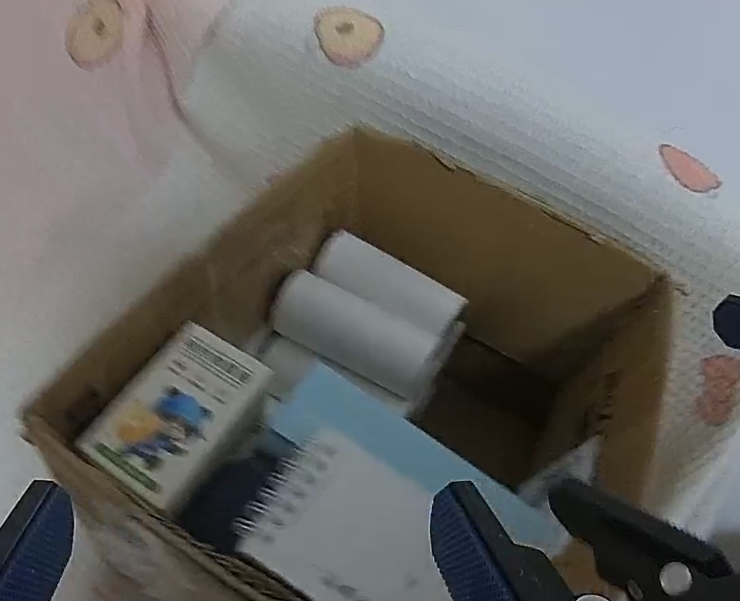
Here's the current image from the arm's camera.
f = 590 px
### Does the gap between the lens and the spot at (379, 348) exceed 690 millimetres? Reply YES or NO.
NO

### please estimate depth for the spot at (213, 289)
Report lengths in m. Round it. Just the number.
0.30

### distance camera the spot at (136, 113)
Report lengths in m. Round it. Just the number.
0.51

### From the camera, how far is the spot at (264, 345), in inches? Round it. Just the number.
14

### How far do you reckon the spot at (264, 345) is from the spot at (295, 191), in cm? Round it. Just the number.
10

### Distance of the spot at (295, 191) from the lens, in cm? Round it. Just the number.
34

